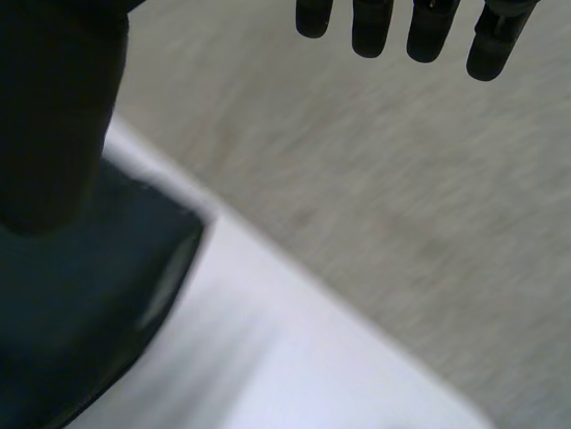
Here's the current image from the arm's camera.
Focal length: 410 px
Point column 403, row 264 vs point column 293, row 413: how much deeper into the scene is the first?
7.0 inches
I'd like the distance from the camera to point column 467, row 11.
21.5 inches
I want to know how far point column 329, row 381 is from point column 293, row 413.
3.0 inches
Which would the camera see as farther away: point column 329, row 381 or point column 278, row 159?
point column 278, row 159
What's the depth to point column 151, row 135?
27.9 inches
